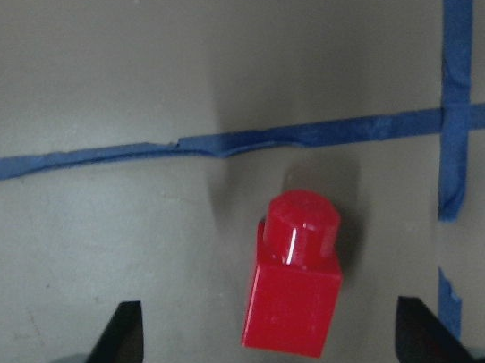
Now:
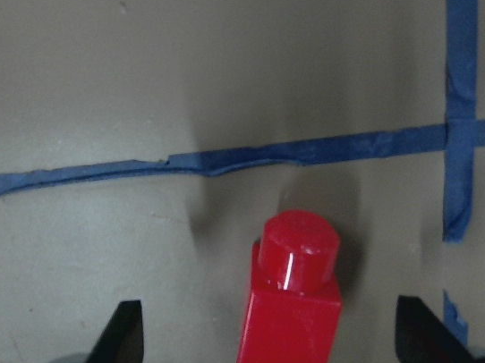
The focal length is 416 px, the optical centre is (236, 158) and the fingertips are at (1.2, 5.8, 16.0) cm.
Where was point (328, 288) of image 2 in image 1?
[329, 262]
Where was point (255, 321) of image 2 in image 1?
[260, 294]
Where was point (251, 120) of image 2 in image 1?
[257, 105]
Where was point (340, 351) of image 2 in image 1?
[340, 325]
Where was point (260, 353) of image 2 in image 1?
[265, 323]
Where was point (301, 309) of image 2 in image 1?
[303, 282]
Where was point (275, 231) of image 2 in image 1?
[279, 208]
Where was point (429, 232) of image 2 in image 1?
[425, 211]
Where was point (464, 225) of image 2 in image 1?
[458, 205]
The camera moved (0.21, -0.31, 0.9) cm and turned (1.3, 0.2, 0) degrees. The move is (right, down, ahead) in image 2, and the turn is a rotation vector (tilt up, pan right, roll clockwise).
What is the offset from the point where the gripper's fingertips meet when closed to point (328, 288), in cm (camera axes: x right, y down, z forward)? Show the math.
In image 1: (329, 262)
Lens distortion: small
Without the rotation = (329, 262) rotated by (-1.3, -0.2, 0) degrees = (328, 272)
Disparity in y = 272 - 288 = -16 px
Pixels from centre = 272 - 158 = 114 px
Depth = (focal length · move down - pixels from centre · move ahead) / disparity = (416 · (-0.31) - 114 · 0.9) / (-16) = (-128.96 - 102.6) / (-16) = -231.56 / (-16) = 14.5 cm
Right of the camera = (x - centre x) · depth / focal length = (328 - 236) · 14.5 / 416 = 3.2 cm
Down from the camera = (y - centre y) · depth / focal length = (288 - 158) · 14.5 / 416 = 4.5 cm
Offset = (right, down, depth) - fingertips = (3.2, 4.5, 14.5) - (1.2, 5.8, 16.0) = (2.0, -1.3, -1.5) cm
Would closing now pinch that exact spot? maybe
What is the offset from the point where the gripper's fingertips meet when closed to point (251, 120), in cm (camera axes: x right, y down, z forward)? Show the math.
In image 1: (257, 105)
Lens distortion: small
Without the rotation = (257, 105) rotated by (-1.3, -0.2, 0) degrees = (255, 115)
Disparity in y = 115 - 120 = -5 px, too small to triangulate
Depth ≈ 15.5 cm
Right of the camera = (x - centre x) · depth / focal length = (251 - 236) · 15.5 / 416 = 0.6 cm
Down from the camera = (y - centre y) · depth / focal length = (120 - 158) · 15.5 / 416 = -1.4 cm
Offset = (right, down, depth) - fingertips = (0.6, -1.4, 15.5) - (1.2, 5.8, 16.0) = (-0.6, -7.2, -0.5) cm
Would closing now pinch that exact spot? no
